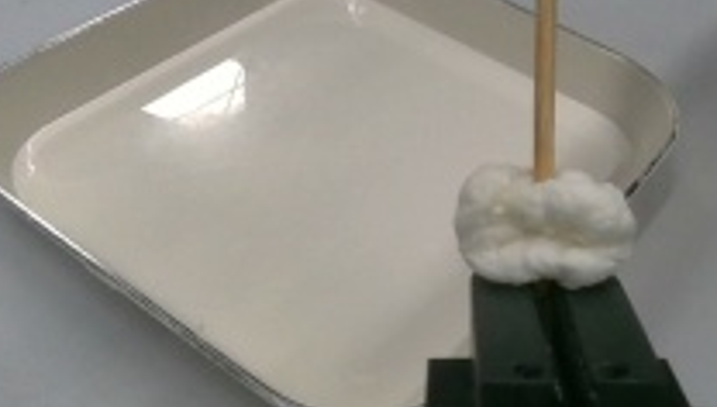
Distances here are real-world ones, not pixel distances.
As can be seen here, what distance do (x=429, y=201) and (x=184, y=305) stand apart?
0.07 m

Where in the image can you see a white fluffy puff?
(546, 225)

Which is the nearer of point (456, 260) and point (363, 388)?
point (363, 388)

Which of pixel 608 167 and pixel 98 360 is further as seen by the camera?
pixel 608 167

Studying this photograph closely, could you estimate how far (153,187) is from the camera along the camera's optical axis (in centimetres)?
20.6

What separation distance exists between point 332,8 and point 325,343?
0.452 feet

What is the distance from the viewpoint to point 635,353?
0.262 feet

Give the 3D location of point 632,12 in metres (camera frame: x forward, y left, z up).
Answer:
(0.279, -0.104, 0.072)

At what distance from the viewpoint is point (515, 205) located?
0.10 m

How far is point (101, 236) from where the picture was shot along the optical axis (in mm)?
194

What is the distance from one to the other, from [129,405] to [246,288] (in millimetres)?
37

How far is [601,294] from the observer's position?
0.313 feet

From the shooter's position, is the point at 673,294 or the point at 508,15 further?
the point at 508,15

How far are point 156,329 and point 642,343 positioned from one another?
4.82 inches

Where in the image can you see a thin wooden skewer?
(546,32)

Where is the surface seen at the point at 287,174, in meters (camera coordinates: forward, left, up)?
(0.210, 0.018, 0.007)

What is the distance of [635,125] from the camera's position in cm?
21.9

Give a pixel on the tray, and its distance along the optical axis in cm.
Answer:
(74,46), 22.2 cm

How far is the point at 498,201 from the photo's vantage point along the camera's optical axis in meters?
0.10

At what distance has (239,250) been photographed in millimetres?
191
